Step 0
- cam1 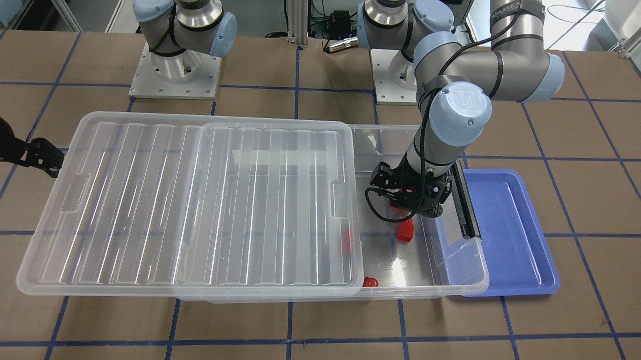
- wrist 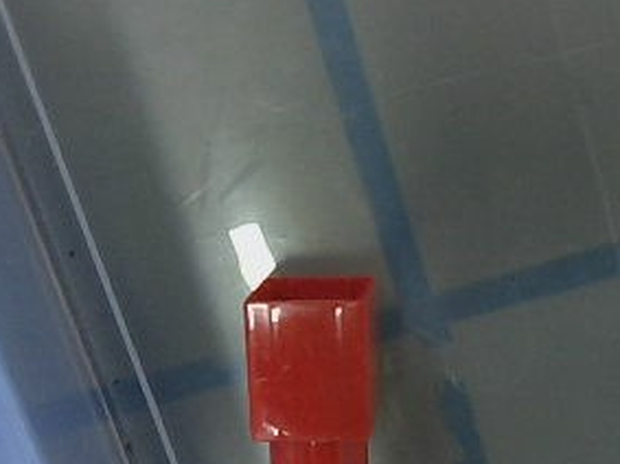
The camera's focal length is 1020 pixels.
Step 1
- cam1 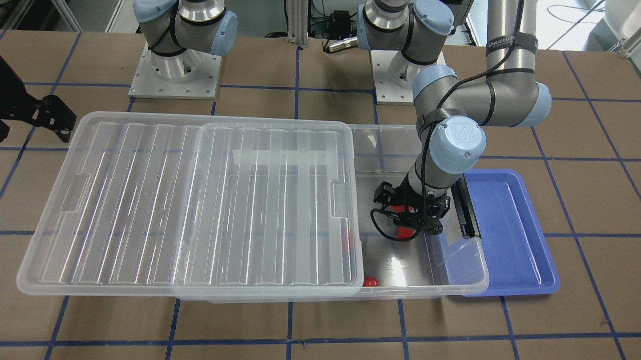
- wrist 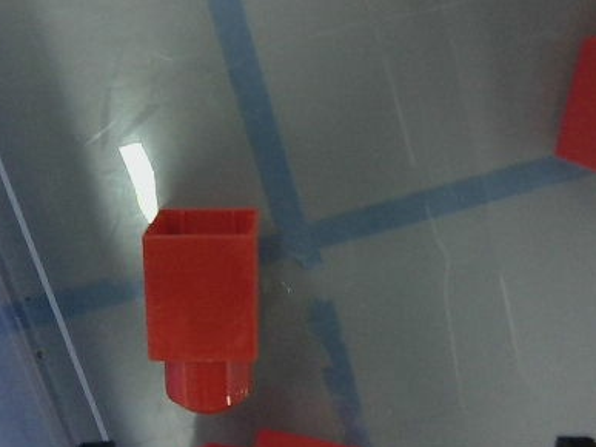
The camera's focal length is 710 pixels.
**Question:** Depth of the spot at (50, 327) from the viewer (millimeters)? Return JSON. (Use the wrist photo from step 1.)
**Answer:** {"result_mm": 233}

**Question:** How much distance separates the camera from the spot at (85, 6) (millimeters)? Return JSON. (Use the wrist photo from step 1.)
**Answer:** {"result_mm": 209}

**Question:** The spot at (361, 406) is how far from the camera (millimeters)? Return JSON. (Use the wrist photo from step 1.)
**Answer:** {"result_mm": 246}

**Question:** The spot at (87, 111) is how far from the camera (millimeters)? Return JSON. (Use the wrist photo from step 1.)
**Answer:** {"result_mm": 217}

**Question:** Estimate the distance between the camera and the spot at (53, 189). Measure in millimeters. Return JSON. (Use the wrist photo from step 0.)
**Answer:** {"result_mm": 292}

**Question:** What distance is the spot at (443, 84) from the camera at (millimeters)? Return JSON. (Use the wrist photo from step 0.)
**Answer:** {"result_mm": 275}

